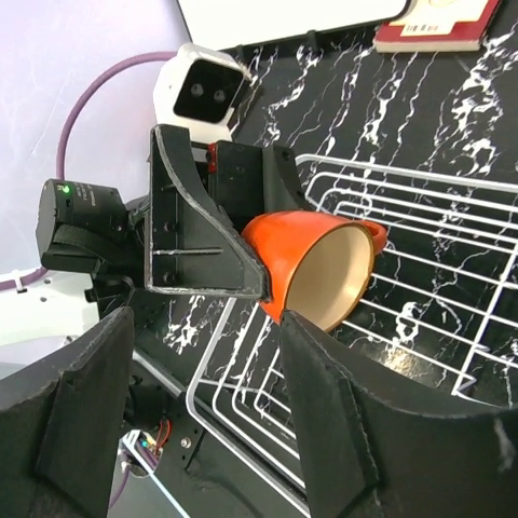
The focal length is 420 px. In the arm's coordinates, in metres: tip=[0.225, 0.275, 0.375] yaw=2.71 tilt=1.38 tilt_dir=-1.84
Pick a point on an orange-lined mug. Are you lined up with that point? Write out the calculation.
Orange-lined mug: pixel (310, 272)
Where the gripper would land if lowered vertically: (458, 407)
Error right in the picture ≈ 0.001 m
Error up in the picture ≈ 0.046 m
Picture right, in the arm's axes = (cos(yaw), sin(yaw)) = (cos(2.71), sin(2.71)) = (-0.908, 0.418)
Picture up, in the arm's axes = (-sin(yaw), cos(yaw)) = (-0.418, -0.908)
Move = error right × picture right + error up × picture up = 0.001 × (-0.908, 0.418) + 0.046 × (-0.418, -0.908) = (-0.020, -0.041) m
New position = tip + move = (0.225, 0.275) + (-0.020, -0.041) = (0.205, 0.234) m
Length of the move = √((-0.020)² + (-0.041)²) = 0.046 m
Lined up (within 0.02 m)? 0.046 ≥ 0.02, so no
